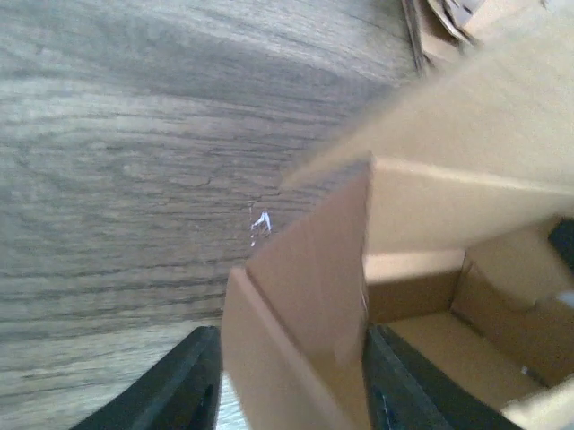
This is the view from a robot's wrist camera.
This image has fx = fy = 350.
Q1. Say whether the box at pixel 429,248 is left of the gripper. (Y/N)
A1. N

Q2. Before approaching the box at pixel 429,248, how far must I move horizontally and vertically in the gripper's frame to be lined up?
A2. 8.4 cm to the right, 3.5 cm down

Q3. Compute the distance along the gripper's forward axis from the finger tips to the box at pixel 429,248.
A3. 11.5 cm

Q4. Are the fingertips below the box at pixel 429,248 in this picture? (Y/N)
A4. Y

